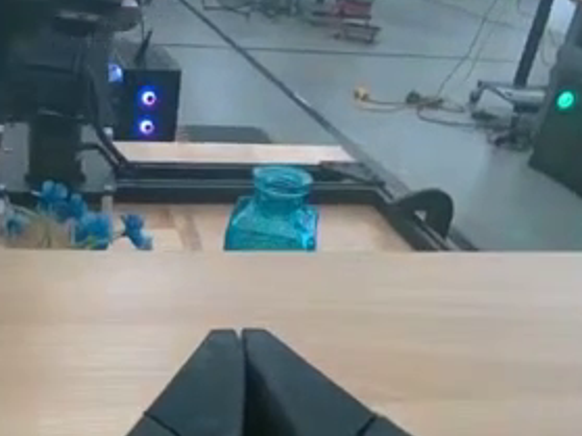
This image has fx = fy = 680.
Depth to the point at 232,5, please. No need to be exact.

The point at 232,5 is at a depth of 469 cm.

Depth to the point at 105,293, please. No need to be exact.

The point at 105,293 is at a depth of 29 cm.

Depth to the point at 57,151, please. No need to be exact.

The point at 57,151 is at a depth of 67 cm.

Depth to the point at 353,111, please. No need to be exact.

The point at 353,111 is at a depth of 421 cm.

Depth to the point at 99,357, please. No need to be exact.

The point at 99,357 is at a depth of 25 cm.

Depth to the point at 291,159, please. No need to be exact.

The point at 291,159 is at a depth of 88 cm.

